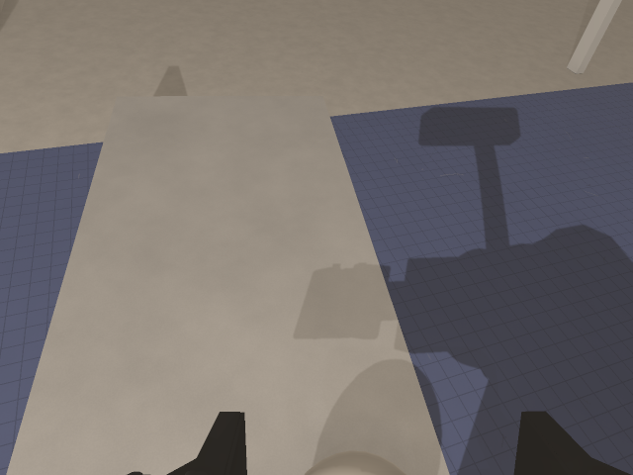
measured depth of the spot at pixel (219, 62) (feet) = 6.7
the spot at pixel (78, 89) z-depth (feet) = 5.8
the spot at pixel (240, 474) ↔ the spot at pixel (78, 89) distance (feet) = 6.6
